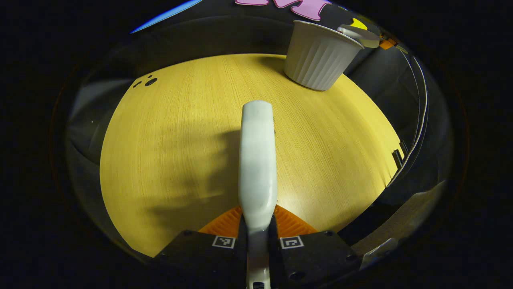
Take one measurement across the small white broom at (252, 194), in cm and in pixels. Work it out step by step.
Physical size ≈ 3.4 cm
Opposite edges: (238, 194), (277, 194)
Size in the image = 277 − 238 = 39 px
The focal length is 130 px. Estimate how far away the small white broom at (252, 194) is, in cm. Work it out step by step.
Distance from the camera = focal length × physical size / size in the image = 130 × 3.4 / 39 = 11.3 cm
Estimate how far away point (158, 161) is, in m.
0.19
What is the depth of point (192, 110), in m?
0.26
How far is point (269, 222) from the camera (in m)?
0.10
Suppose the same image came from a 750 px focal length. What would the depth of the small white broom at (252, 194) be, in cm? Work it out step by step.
Distance from the camera = focal length × physical size / size in the image = 750 × 3.4 / 39 = 65.4 cm
